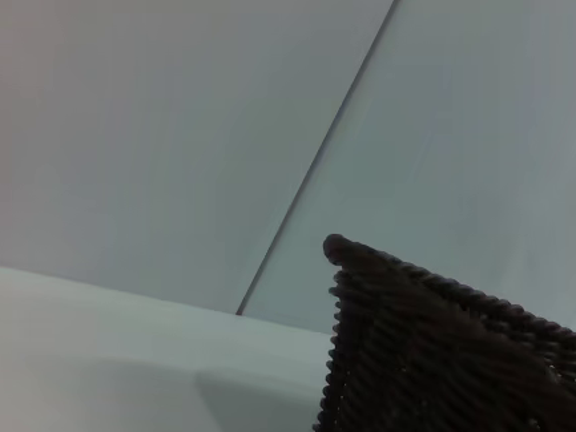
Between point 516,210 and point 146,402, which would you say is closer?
point 146,402

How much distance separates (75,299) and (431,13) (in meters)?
0.282

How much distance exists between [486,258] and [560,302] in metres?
0.132

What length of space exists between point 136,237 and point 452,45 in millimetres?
242

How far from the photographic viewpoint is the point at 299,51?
482 mm

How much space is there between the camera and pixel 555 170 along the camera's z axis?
659 mm

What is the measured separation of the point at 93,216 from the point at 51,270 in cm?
4.0

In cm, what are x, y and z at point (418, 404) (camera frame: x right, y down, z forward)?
(5.0, 7.3, 31.1)

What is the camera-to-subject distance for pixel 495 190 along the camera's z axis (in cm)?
63.1

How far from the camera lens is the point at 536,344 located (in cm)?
45.2

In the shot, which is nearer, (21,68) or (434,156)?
(21,68)

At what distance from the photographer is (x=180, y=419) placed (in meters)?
0.371

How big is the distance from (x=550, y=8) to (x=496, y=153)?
0.106 m

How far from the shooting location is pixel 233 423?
1.294 ft

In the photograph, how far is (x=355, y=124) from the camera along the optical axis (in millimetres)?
530

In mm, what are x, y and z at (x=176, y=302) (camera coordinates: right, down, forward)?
(-72, 56, 519)

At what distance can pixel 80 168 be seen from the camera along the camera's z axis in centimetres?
44.0

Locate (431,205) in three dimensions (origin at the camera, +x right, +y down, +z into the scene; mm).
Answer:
(106, -8, 602)

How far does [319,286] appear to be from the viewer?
1.913 ft

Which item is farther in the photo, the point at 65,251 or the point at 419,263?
the point at 419,263

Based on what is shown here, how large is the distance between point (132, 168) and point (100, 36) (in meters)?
0.077
